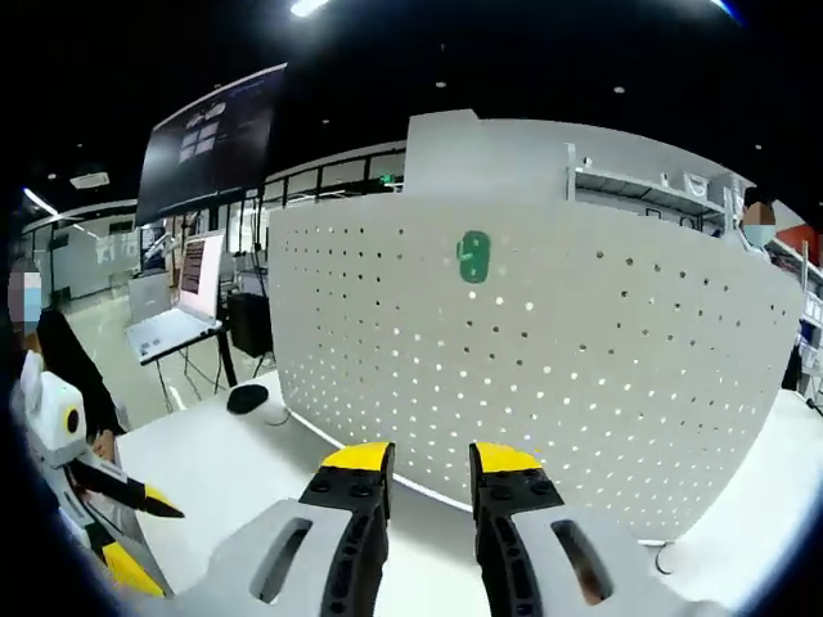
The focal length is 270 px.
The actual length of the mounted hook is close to 4.6 cm.
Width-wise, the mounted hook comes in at 2.8 cm.
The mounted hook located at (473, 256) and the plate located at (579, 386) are 14.6 cm apart.
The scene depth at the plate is 20.3 cm.
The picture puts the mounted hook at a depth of 22.6 cm.
